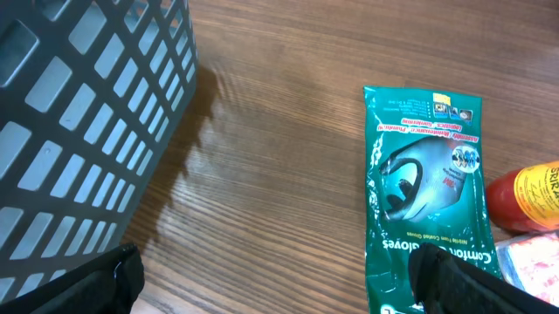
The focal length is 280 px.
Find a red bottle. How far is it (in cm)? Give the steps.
Location: (522, 193)
Endpoints: (522, 169), (522, 231)
Size in the image = 231 - 169 = 62 px
Real size ≈ 6.2 cm
Depth = focal length × real size / size in the image = 280 × 6.2 / 62 = 28.0 cm
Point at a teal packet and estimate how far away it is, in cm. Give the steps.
Location: (425, 191)
Endpoints: (367, 200), (484, 199)
Size in the image = √((484 - 367)² + (200 - 199)²) = 117 px
Real size ≈ 12.4 cm
Depth = focal length × real size / size in the image = 280 × 12.4 / 117 = 29.7 cm
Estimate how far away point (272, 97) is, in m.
0.351
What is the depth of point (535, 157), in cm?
33.0
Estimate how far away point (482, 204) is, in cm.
29.4
